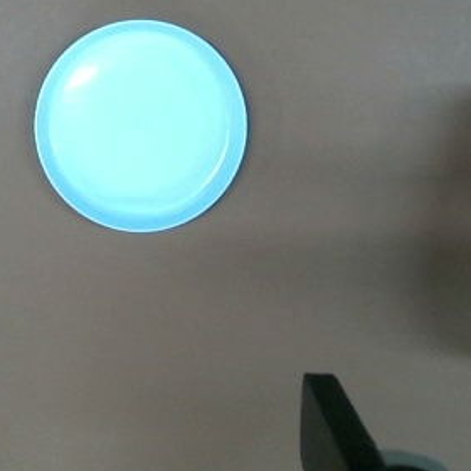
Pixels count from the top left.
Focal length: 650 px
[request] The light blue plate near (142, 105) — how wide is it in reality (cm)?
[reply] ~18.5 cm
